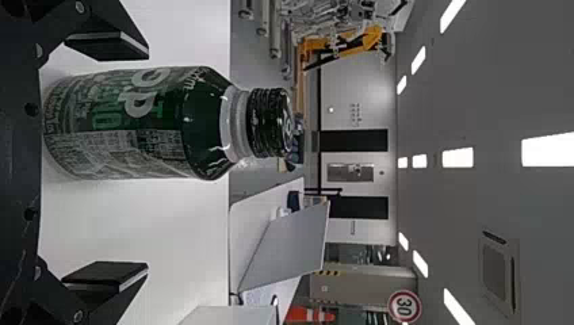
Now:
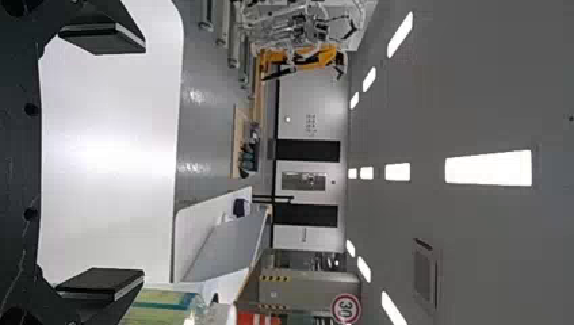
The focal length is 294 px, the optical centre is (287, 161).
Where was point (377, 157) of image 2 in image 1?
[431, 143]
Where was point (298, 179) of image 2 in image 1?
[344, 171]
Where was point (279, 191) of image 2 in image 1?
[325, 183]
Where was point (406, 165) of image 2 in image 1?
[469, 150]
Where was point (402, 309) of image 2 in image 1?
[470, 309]
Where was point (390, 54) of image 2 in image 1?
[443, 29]
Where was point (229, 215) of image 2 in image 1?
[284, 209]
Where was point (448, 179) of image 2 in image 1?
[526, 162]
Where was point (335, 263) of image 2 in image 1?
[386, 256]
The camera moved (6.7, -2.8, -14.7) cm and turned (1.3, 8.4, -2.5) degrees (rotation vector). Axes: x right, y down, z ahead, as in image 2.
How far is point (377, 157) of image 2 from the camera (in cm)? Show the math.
In image 1: (431, 143)
Lens distortion: small
Corrected for the turn = (431, 143) rotated by (-1.3, -8.4, 2.5) degrees = (381, 156)
Parallax in x = 381 − 377 = 4 px, too small to triangulate
Depth ≈ 640.7 cm
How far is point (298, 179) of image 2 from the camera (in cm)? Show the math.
In image 1: (344, 171)
Lens distortion: small
Corrected for the turn = (344, 171) rotated by (-1.3, -8.4, 2.5) degrees = (300, 179)
Parallax in x = 300 − 298 = 2 px, too small to triangulate
Depth ≈ 970.6 cm
